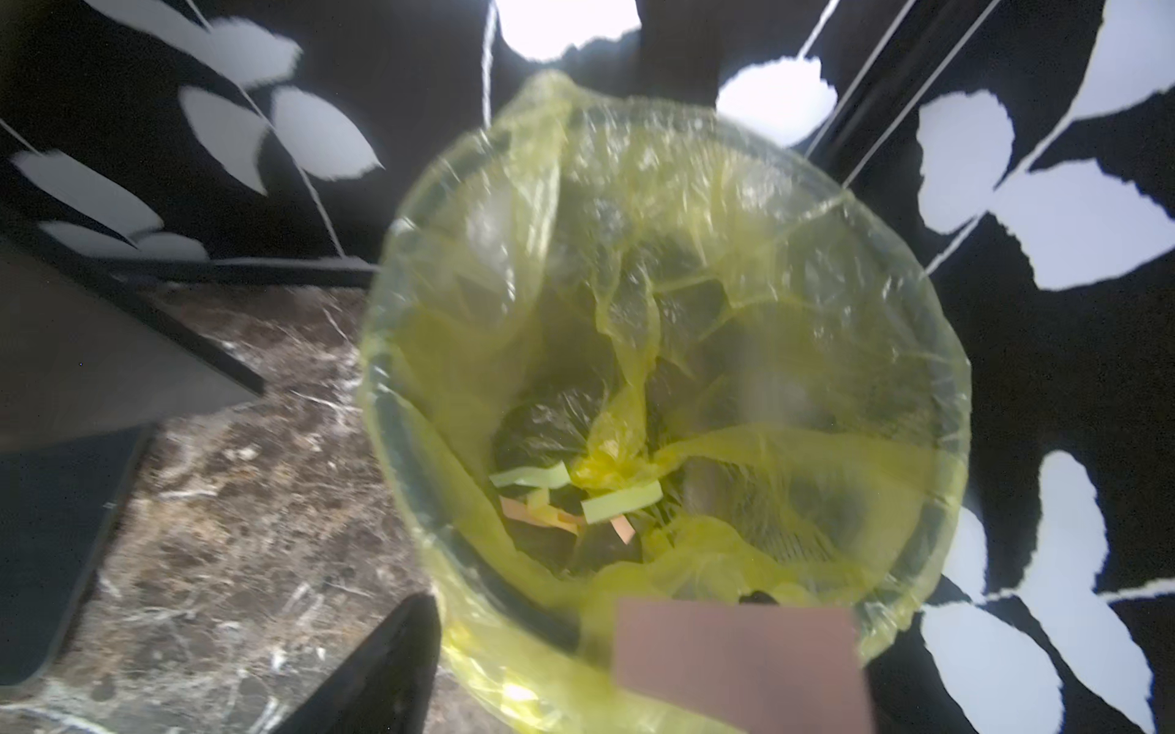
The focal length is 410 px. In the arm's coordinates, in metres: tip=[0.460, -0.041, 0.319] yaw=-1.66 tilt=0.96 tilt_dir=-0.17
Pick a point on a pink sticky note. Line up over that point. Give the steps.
Pink sticky note: at (738, 661)
Spot straight below the gripper: (542, 610)
Gap right in the picture ≈ 0.025 m
Gap up in the picture ≈ -0.008 m
Picture right, in the arm's axes = (cos(yaw), sin(yaw)) = (cos(-1.66), sin(-1.66)) = (-0.089, -0.996)
Picture up, in the arm's axes = (-sin(yaw), cos(yaw)) = (0.996, -0.089)
Move = gap right × picture right + gap up × picture up = 0.025 × (-0.089, -0.996) + (-0.008) × (0.996, -0.089) = (-0.010, -0.024) m
Goal = tip + move = (0.460, -0.041) + (-0.010, -0.024) = (0.450, -0.065) m
Length of the move = √((-0.010)² + (-0.024)²) = 0.026 m
Lined up already (within 0.02 m)? 0.026 ≥ 0.02, so no
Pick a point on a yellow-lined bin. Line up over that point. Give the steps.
Yellow-lined bin: at (890, 304)
Spot straight below the gripper: (542, 610)
Gap right in the picture ≈ 0.142 m
Gap up in the picture ≈ 0.115 m
Picture right, in the arm's axes = (cos(yaw), sin(yaw)) = (cos(-1.66), sin(-1.66)) = (-0.089, -0.996)
Picture up, in the arm's axes = (-sin(yaw), cos(yaw)) = (0.996, -0.089)
Move = gap right × picture right + gap up × picture up = 0.142 × (-0.089, -0.996) + 0.115 × (0.996, -0.089) = (0.102, -0.152) m
Goal = tip + move = (0.460, -0.041) + (0.102, -0.152) = (0.562, -0.193) m
Length of the move = √(0.102² + (-0.152)²) = 0.183 m
Lined up already (within 0.02 m)? 0.183 ≥ 0.02, so no
